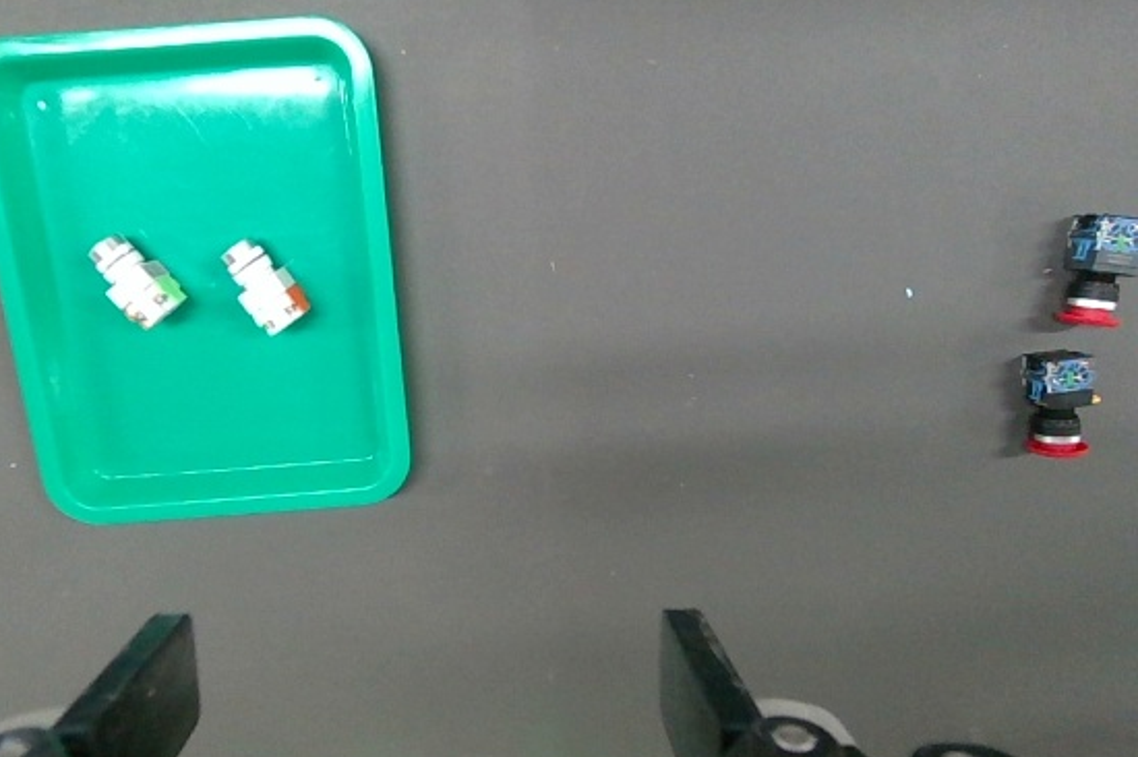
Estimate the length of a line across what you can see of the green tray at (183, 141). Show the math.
Real size ≈ 33.1 cm
Opposite edges: (161, 29), (209, 513)
Apparent size = √((209 - 161)² + (513 - 29)²) = 486 px
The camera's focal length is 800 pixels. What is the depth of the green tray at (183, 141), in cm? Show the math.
Depth = focal length · real size / apparent size = 800 · 33.1 / 486 = 54.5 cm
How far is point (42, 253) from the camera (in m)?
0.550
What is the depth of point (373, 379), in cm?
58.4
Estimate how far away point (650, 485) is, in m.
0.614
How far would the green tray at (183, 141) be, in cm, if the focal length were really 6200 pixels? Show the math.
Depth = focal length · real size / apparent size = 6200 · 33.1 / 486 = 422.3 cm
